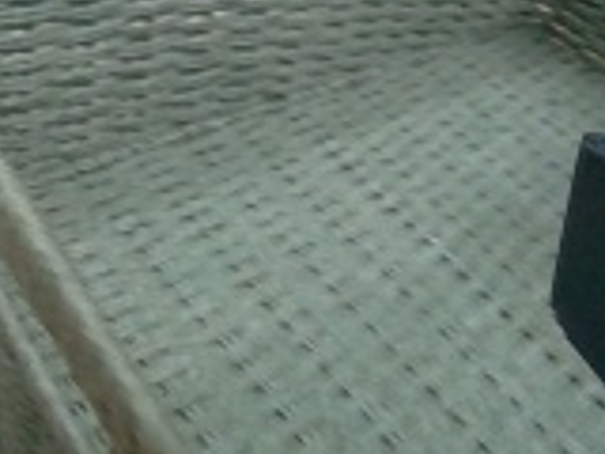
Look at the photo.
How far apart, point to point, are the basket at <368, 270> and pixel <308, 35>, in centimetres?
11.1 centimetres

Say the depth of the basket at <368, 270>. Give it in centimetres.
33.0 centimetres

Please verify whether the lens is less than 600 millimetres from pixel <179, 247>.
yes

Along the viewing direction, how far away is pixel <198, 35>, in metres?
0.321 metres

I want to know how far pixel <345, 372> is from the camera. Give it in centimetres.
29.4 centimetres

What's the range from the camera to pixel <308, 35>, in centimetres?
36.6 centimetres

